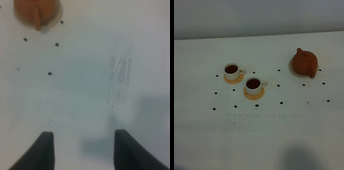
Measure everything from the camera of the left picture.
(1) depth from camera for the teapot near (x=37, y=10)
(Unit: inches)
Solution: It's about 16.9 in away.
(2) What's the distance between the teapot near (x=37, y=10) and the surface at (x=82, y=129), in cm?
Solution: Looks like 24.9 cm.
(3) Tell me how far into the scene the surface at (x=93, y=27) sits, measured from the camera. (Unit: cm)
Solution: I'd estimate 49.7 cm.
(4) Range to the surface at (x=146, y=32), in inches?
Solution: Somewhere near 19.9 in.
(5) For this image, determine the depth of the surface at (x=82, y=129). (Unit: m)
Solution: Close to 0.404 m.
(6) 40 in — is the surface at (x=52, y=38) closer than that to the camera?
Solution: yes
